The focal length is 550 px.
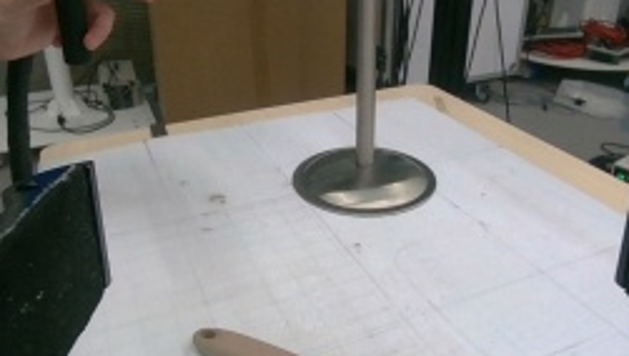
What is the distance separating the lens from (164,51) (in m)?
1.919

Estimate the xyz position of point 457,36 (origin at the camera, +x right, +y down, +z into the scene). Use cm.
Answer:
(40.7, -40.6, 155.3)

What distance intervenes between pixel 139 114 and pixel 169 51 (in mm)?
423

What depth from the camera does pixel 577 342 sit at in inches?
14.46

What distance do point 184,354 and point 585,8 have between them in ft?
10.452

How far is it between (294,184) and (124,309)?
0.720ft

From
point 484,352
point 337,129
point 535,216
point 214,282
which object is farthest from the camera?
point 337,129

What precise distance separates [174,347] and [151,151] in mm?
327

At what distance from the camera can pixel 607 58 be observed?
2733 mm

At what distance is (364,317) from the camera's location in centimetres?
39.1

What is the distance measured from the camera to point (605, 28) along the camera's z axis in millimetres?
2769

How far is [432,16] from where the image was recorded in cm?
163.9

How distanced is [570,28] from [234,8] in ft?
6.475

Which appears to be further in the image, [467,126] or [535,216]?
[467,126]

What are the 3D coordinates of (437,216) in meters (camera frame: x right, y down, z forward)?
(0.112, 0.035, 0.506)

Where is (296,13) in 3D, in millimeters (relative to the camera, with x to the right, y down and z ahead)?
(-67, -612, 2008)

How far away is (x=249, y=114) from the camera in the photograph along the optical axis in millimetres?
786

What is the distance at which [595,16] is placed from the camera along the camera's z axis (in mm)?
2987

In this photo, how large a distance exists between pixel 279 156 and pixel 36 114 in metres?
2.003

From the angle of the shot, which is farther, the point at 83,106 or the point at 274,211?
the point at 83,106

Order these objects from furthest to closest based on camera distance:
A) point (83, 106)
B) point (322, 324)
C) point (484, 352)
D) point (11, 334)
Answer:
1. point (83, 106)
2. point (322, 324)
3. point (484, 352)
4. point (11, 334)

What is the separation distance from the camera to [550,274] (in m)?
0.431

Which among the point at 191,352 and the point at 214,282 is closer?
the point at 191,352
